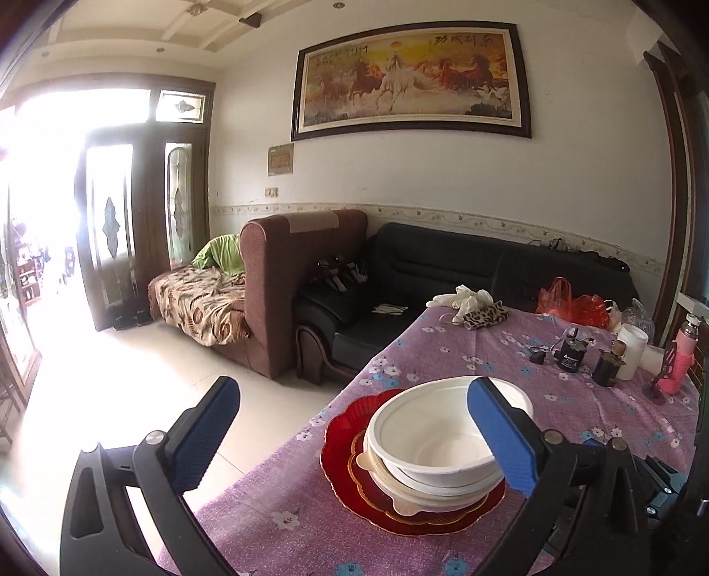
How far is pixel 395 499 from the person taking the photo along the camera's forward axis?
187 mm

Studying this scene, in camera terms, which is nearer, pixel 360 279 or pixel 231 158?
pixel 360 279

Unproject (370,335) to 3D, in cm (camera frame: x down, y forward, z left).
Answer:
(17.8, 131.7, -7.9)

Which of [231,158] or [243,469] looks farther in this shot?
[231,158]

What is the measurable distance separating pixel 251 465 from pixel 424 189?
1909mm

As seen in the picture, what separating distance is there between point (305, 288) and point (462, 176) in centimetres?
124.4

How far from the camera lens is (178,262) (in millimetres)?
2603

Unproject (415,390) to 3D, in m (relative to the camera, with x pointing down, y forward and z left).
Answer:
(0.103, 0.288, -0.068)

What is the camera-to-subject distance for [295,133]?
203.8 centimetres

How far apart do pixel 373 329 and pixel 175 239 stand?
2.515 meters

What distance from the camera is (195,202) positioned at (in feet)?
8.585

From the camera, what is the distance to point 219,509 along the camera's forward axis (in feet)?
0.613

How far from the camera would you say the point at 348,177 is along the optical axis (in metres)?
1.966

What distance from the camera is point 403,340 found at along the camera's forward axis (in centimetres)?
53.9

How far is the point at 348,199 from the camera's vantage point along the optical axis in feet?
6.647

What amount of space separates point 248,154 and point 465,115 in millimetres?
2070

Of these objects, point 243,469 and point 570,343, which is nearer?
point 570,343
